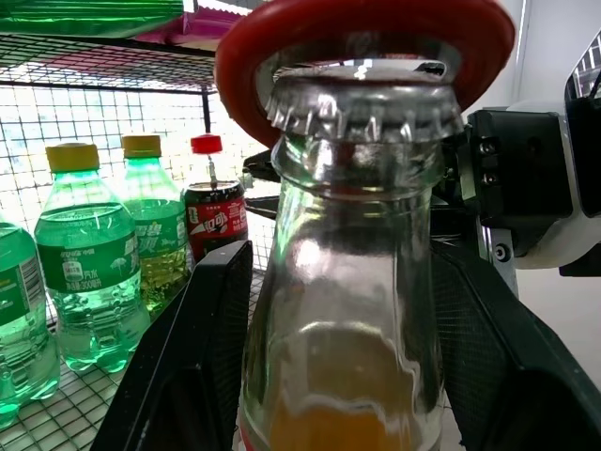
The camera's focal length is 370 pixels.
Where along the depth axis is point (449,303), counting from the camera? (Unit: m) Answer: 0.075m
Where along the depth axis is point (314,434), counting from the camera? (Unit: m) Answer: 0.075m
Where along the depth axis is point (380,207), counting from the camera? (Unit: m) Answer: 0.072m
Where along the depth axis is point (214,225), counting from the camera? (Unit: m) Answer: 0.348m
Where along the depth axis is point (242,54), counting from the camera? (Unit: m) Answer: 0.061m
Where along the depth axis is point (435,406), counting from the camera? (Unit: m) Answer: 0.078m
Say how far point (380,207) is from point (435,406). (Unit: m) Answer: 0.045m
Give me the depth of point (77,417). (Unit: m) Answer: 0.231m
